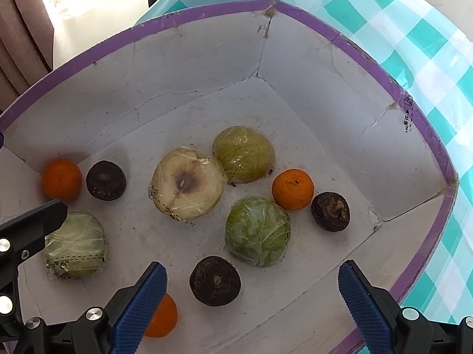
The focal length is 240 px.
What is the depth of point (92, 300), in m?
0.178
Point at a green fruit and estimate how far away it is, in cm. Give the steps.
Location: (256, 224)
Opposite edges: (245, 261), (270, 200)
Apparent size = sqrt((270 - 245)^2 + (261 - 200)^2) = 66 px
Real size: about 5.5 cm
Distance = focal length * real size / apparent size = 240 * 5.5 / 66 = 20.0 cm
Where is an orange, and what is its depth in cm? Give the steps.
Location: (294, 187)
Opposite edges: (293, 168), (293, 210)
Apparent size = 210 - 168 = 42 px
Real size: about 3.7 cm
Distance = focal length * real size / apparent size = 240 * 3.7 / 42 = 21.1 cm
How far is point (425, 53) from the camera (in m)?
0.260
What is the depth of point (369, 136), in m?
0.209
